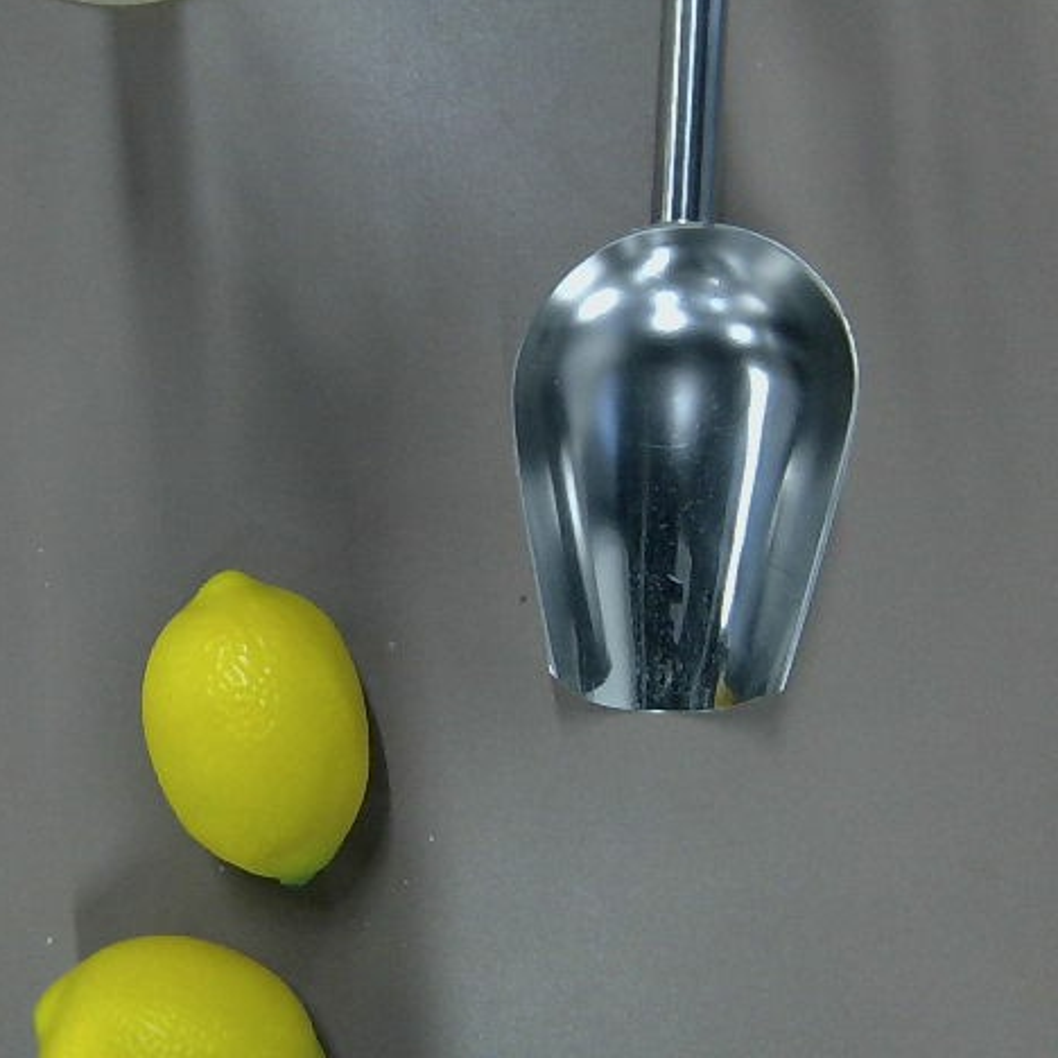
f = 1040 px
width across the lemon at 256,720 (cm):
7.0
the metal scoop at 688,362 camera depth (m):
0.297
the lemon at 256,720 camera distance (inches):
11.3
